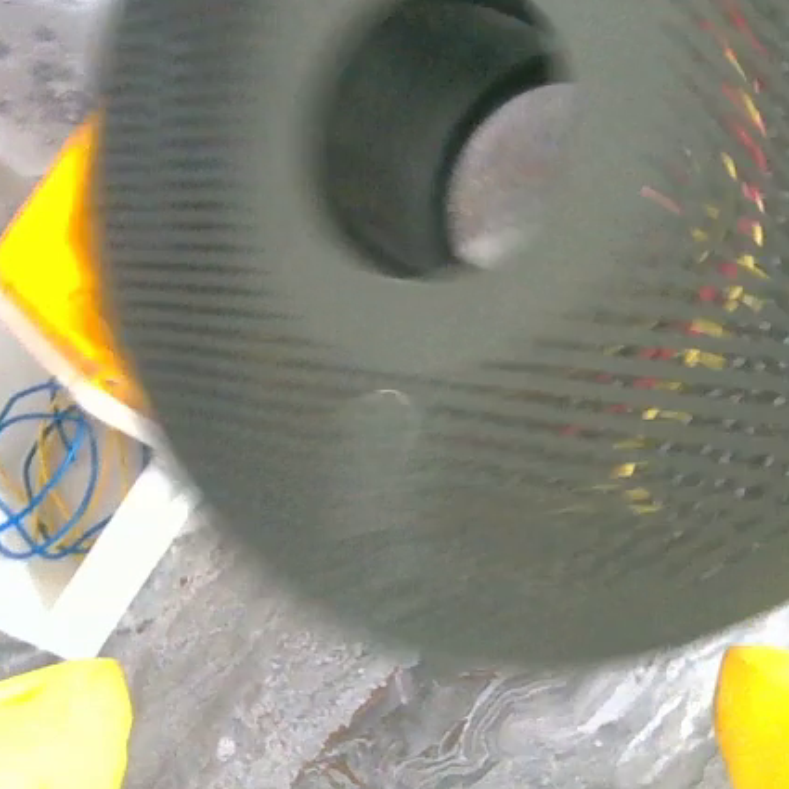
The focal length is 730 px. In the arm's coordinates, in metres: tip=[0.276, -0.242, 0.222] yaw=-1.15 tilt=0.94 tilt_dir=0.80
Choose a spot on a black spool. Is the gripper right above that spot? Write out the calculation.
Black spool: at (544, 346)
Where the gripper would land: (669, 717)
Offset right in the image ≈ 0.017 m (measured parallel to the ground, though from here the point appears left of the landing spot)
Offset up in the image ≈ 0.053 m
Image right, in the arm's axes = (cos(yaw), sin(yaw)) = (cos(-1.15), sin(-1.15)) = (0.408, -0.913)
Image up, in the arm's axes = (-sin(yaw), cos(yaw)) = (0.913, 0.408)
Move = offset right × image right + offset up × image up = 0.017 × (0.408, -0.913) + 0.053 × (0.913, 0.408) = (0.055, 0.006) m
Goal = tip + move = (0.276, -0.242) + (0.055, 0.006) = (0.331, -0.236) m
Length of the move = √(0.055² + 0.006²) = 0.055 m
Lined up (within 0.02 m)? 0.055 ≥ 0.02, so no
